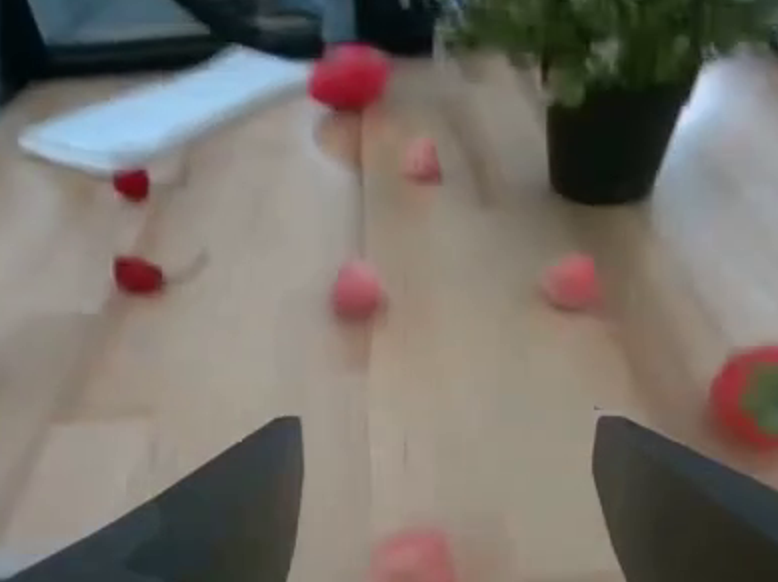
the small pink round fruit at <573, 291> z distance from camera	31.1 centimeters
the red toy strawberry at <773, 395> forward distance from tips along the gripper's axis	10.6 centimeters
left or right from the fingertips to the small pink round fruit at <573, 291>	right
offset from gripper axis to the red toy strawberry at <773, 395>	right 12.1 centimeters / down 4.6 centimeters
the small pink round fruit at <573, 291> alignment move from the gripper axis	right 7.5 centimeters / down 3.8 centimeters
